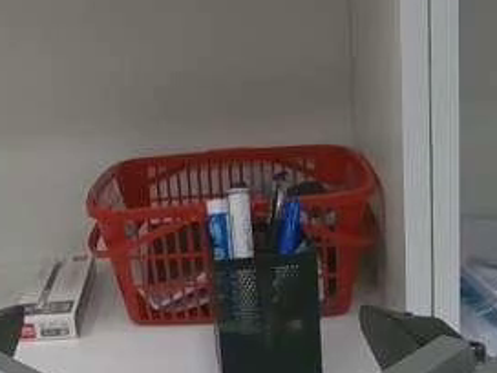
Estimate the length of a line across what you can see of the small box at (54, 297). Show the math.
Real size ≈ 6.2 cm
Endpoints: (22, 297), (86, 297)
Apparent size = 86 - 22 = 64 px
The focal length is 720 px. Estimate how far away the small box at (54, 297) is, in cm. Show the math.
Depth = focal length × real size / apparent size = 720 × 6.2 / 64 = 69.8 cm
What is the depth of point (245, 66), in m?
0.73
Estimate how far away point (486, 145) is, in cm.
72.7
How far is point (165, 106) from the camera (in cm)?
75.2
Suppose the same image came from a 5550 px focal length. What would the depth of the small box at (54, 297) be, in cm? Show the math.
Depth = focal length × real size / apparent size = 5550 × 6.2 / 64 = 537.7 cm
